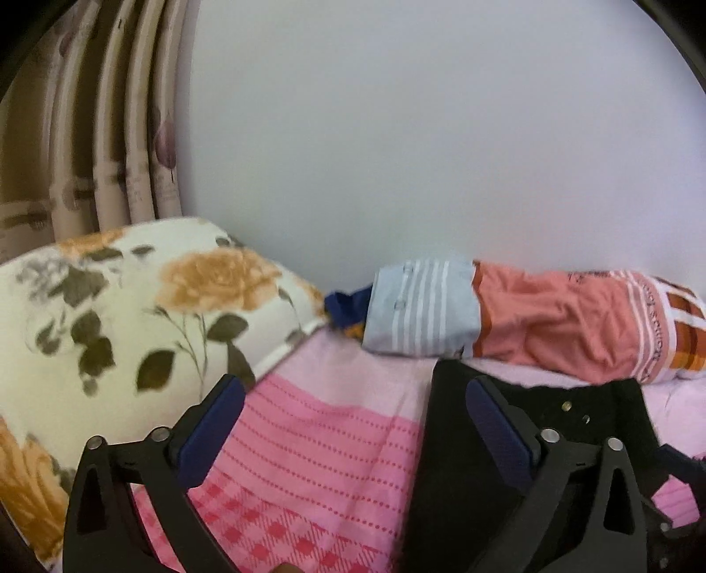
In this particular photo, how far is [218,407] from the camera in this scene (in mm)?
83

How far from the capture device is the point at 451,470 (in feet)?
0.583

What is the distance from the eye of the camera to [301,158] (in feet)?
1.547

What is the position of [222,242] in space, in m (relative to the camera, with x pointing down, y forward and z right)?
(-0.095, 0.419, -0.224)

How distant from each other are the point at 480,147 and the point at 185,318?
478mm

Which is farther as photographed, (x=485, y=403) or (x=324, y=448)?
(x=324, y=448)

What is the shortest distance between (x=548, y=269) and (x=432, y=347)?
0.865 feet

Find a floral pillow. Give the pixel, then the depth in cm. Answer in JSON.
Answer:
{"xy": [132, 318], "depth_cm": 22.8}

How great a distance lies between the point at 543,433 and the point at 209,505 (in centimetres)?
24.6

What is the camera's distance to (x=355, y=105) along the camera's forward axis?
0.390 metres

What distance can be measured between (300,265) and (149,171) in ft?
1.546

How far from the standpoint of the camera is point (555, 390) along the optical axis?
0.220 meters

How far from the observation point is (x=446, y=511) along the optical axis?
149mm

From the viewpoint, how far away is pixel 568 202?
322 millimetres

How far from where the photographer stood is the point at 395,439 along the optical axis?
22.9cm

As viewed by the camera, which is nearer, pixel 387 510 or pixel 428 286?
pixel 387 510

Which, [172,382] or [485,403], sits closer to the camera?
[485,403]

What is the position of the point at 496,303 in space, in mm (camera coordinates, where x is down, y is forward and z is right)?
(7, 320, 184)
